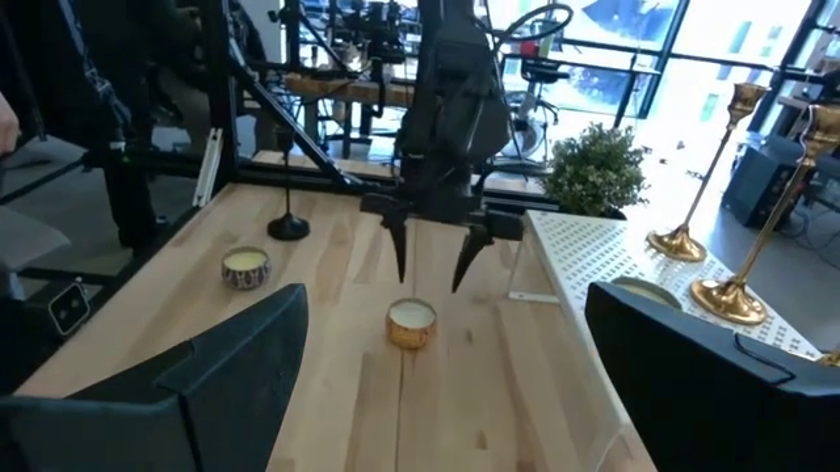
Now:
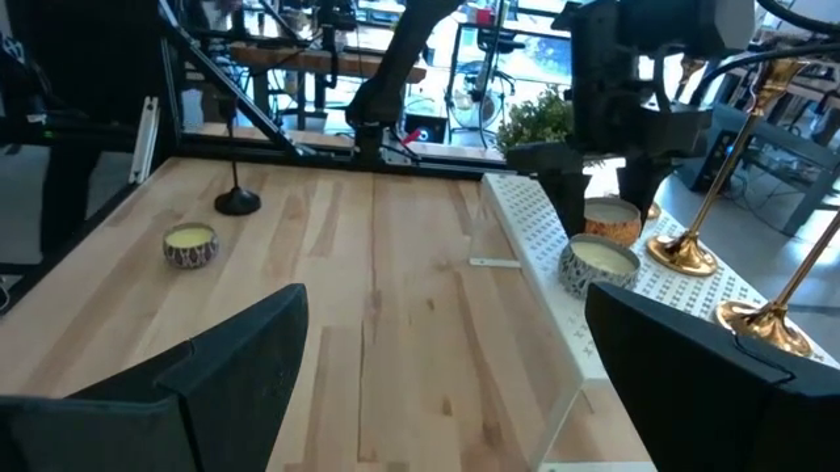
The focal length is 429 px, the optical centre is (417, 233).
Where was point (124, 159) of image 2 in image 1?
[189, 184]
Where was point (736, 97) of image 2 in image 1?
[796, 130]
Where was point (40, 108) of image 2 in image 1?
[120, 136]
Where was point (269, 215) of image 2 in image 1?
[317, 241]
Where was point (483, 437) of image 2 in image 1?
[517, 470]
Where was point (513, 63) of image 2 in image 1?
[557, 92]
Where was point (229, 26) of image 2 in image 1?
[284, 59]
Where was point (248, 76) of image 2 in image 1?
[300, 105]
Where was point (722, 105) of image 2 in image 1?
[780, 138]
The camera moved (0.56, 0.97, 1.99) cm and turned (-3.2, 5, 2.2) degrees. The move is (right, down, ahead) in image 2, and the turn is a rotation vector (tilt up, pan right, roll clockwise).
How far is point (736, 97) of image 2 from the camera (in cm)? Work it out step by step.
In image 1: (796, 130)
Lens distortion: small
Without the rotation = (796, 130) rotated by (3.2, -5, -2.2) degrees = (735, 99)
Disparity in y = 99 - 97 = 2 px, too small to triangulate
Estimated depth ≈ 332.3 cm
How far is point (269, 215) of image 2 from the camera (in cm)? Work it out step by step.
In image 1: (317, 241)
Lens distortion: small
Without the rotation = (317, 241) rotated by (3.2, -5, -2.2) degrees = (277, 222)
Disparity in x = 277 - 269 = 8 px, too small to triangulate
Estimated depth ≈ 64.5 cm
